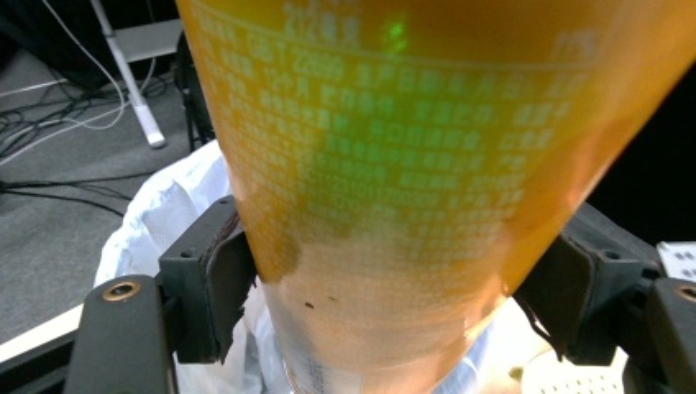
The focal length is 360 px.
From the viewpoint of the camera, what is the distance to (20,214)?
4.497 ft

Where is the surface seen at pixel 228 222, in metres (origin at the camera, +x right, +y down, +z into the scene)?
(-0.028, 0.006, 0.083)

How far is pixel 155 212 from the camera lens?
243mm

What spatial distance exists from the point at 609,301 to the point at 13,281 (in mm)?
1624

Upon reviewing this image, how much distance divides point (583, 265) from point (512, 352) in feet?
1.395

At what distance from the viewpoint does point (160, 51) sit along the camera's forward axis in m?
1.800

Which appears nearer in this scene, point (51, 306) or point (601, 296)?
point (601, 296)

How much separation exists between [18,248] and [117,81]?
1025 mm

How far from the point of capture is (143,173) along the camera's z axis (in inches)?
61.52

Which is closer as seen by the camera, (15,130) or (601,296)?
(601,296)

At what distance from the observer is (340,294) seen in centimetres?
6.2

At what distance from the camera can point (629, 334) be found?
0.223 ft

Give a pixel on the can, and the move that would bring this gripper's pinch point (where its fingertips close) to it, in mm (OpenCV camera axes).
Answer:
(411, 148), offset (-3, -13, -74)

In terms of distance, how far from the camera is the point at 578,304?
0.238ft

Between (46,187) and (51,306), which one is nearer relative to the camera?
(51,306)

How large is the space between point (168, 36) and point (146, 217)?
191.5 cm

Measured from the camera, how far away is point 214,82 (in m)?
0.046

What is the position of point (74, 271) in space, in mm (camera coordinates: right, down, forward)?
(-939, 255, 1212)
